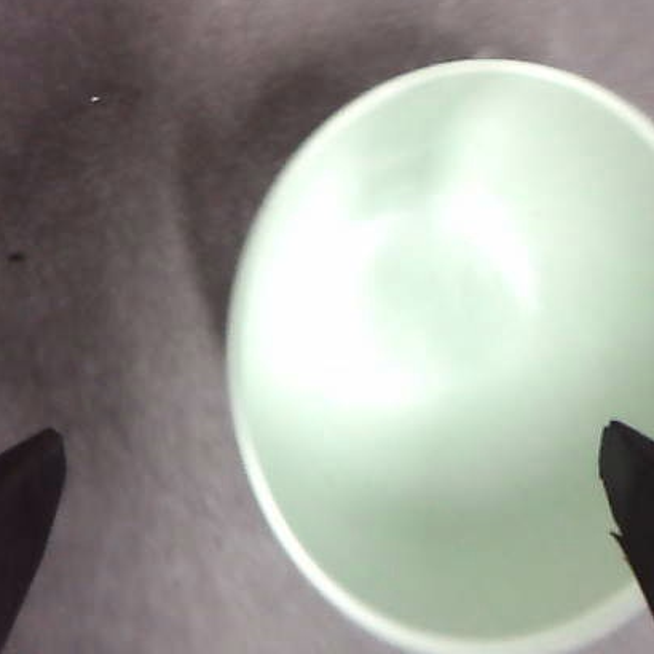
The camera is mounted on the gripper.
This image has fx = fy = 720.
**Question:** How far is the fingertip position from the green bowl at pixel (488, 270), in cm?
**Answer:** About 12.2 cm.

